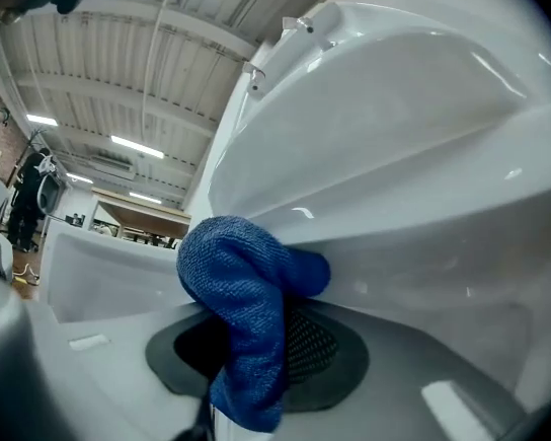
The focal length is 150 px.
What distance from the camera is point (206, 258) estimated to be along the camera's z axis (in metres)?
0.072

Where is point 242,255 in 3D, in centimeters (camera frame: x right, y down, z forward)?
(-1.6, 1.7, 7.3)

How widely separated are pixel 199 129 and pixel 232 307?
3257mm

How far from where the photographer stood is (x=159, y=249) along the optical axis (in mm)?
164

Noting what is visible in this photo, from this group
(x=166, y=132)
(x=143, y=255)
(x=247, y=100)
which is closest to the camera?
(x=143, y=255)

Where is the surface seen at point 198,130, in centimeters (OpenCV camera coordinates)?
(-142.9, -171.6, 245.5)

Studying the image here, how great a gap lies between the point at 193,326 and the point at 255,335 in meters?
0.031

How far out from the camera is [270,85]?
208 mm

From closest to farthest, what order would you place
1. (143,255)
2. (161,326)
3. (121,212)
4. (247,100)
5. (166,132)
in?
(161,326) < (143,255) < (247,100) < (121,212) < (166,132)

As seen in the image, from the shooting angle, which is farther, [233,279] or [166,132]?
[166,132]

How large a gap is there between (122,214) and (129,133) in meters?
2.975

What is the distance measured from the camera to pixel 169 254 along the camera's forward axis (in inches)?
6.60

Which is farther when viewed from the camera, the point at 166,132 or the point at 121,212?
the point at 166,132

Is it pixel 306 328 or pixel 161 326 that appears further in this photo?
pixel 306 328

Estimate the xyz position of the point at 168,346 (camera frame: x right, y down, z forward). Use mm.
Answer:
(-37, 45, 38)

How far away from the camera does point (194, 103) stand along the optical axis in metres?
2.137

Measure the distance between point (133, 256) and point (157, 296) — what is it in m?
0.068

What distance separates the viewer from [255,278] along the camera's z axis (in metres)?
0.072

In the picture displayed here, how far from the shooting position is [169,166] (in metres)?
3.301

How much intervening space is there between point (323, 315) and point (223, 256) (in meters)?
0.055

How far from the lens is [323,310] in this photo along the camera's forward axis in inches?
2.71

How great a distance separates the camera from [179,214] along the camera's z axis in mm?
1078

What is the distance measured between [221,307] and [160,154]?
12.291 ft
